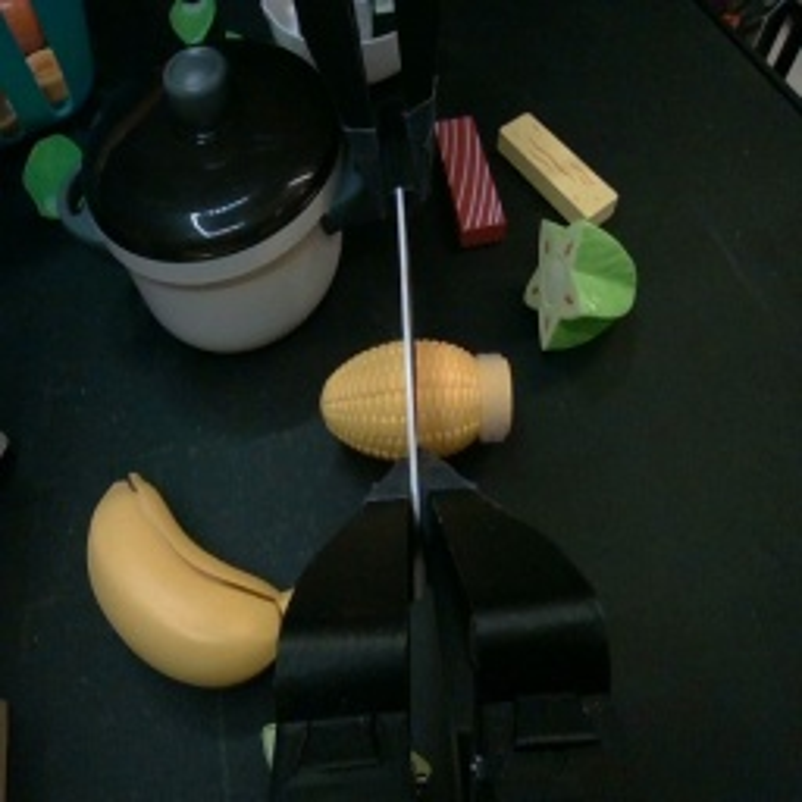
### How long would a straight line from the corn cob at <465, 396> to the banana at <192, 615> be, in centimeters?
Close to 10.9 centimeters.

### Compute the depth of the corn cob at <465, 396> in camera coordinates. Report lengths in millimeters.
The corn cob at <465, 396> sits about 186 millimeters away.

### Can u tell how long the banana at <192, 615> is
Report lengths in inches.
Roughly 2.7 inches.

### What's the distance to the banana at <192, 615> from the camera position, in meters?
Approximately 0.154 meters.

